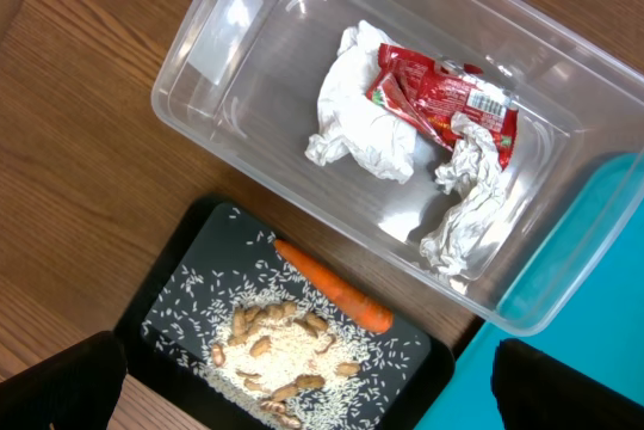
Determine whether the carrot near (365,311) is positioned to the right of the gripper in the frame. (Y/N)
Y.
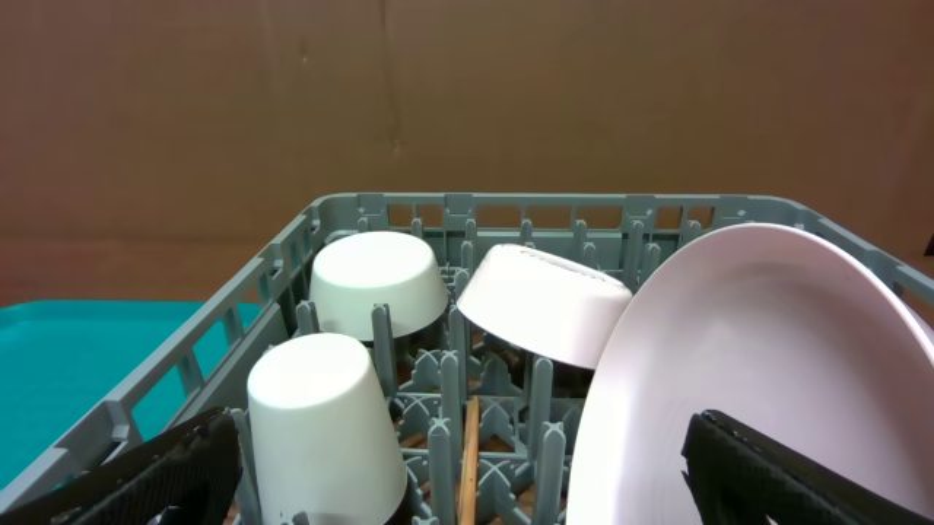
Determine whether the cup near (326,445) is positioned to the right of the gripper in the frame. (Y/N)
N.
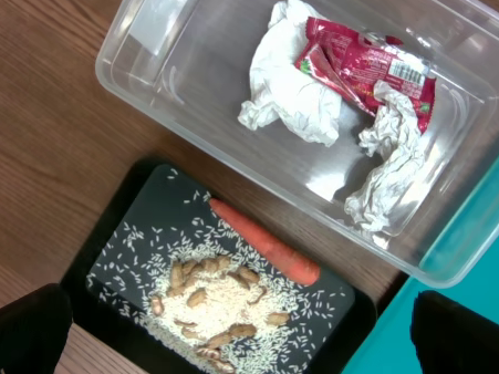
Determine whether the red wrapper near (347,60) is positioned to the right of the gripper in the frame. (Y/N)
Y.
